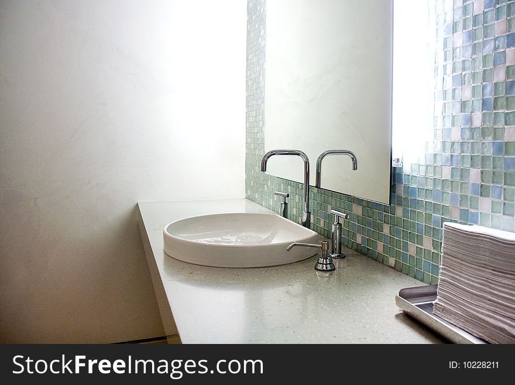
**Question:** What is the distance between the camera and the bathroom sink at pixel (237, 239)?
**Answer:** 83.2 in.

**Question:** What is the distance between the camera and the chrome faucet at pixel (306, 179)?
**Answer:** 76.9 in.

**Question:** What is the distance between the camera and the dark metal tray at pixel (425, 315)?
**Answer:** 52.7 in.

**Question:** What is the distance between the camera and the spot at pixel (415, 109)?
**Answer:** 61.6 in.

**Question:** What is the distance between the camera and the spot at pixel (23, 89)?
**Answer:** 99.2 in.

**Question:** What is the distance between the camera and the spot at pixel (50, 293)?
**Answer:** 103.4 in.

